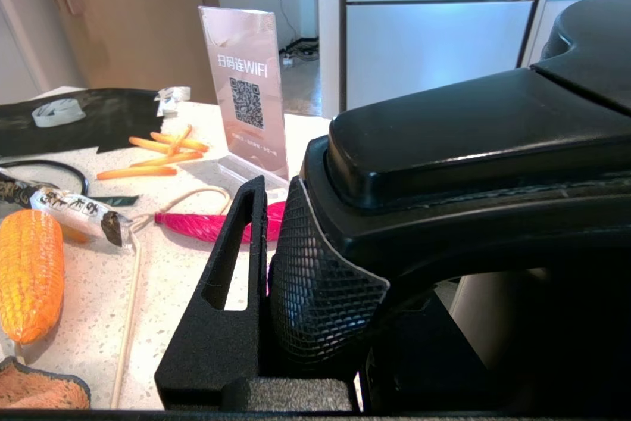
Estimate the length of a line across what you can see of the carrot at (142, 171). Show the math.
Real size ≈ 9.4 cm
Edges: (97, 174), (176, 169)
Size in pixels = sqrt((176 - 97)^2 + (174 - 169)^2) = 79 px
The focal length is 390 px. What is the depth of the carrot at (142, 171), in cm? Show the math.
Depth = focal length * real size / size in pixels = 390 * 9.4 / 79 = 46.4 cm
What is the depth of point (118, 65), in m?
2.18
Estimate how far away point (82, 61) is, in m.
2.00
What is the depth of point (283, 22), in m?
3.73
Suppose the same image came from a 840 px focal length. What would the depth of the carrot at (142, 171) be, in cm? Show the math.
Depth = focal length * real size / size in pixels = 840 * 9.4 / 79 = 99.9 cm
